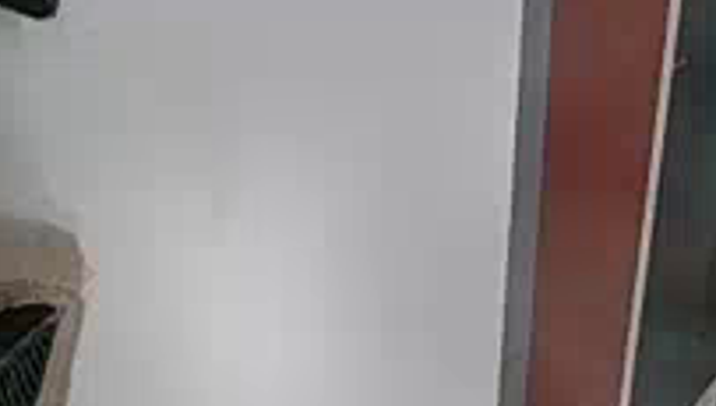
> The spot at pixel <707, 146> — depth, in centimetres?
about 342.0 cm
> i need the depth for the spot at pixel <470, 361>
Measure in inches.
about 16.6 in
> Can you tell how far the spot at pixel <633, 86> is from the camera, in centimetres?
about 264.4 cm
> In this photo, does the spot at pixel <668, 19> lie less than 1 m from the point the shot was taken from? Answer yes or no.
no
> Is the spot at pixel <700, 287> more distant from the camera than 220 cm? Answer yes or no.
yes
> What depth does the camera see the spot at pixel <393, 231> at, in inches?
about 13.5 in
